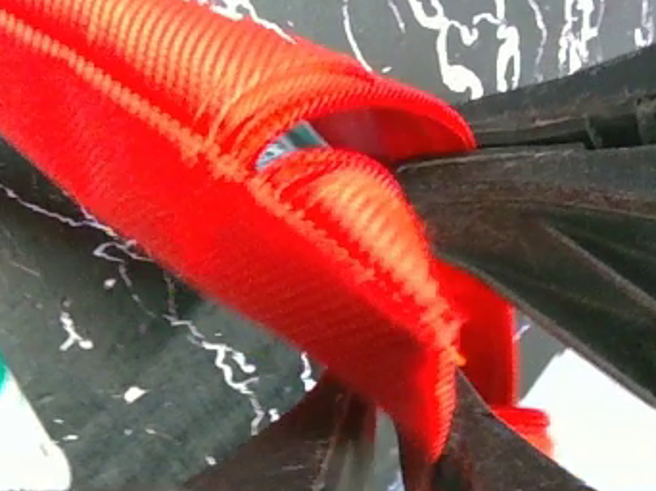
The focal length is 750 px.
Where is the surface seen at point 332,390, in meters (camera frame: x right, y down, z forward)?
(0.001, 0.022, 0.114)

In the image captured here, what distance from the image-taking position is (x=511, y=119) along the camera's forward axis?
0.415 ft

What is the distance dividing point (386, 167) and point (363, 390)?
4.7cm

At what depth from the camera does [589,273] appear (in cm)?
13.3

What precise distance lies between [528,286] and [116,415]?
0.176 meters

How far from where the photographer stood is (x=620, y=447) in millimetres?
660

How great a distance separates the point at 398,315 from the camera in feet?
0.306

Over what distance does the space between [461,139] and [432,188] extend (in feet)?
0.035

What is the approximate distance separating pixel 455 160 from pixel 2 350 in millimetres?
166

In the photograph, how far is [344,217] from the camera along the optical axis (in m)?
0.092

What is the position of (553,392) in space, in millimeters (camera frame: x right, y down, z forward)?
(162, 105, 524)

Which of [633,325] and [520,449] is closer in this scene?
[520,449]

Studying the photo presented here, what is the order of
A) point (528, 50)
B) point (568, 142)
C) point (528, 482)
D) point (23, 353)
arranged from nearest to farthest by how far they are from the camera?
point (528, 482), point (568, 142), point (23, 353), point (528, 50)

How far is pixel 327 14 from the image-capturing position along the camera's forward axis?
298 millimetres

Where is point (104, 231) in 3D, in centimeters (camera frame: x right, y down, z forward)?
(-7.1, -0.4, 25.0)

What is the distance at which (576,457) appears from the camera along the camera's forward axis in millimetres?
589

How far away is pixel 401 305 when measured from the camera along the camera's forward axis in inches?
3.65

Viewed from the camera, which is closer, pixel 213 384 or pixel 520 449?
pixel 520 449

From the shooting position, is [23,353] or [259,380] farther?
[259,380]

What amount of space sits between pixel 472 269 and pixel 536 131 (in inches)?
1.17

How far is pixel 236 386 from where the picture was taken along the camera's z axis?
1.002 feet

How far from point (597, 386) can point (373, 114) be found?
1.701 feet

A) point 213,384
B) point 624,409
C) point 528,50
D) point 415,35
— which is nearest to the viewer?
point 213,384
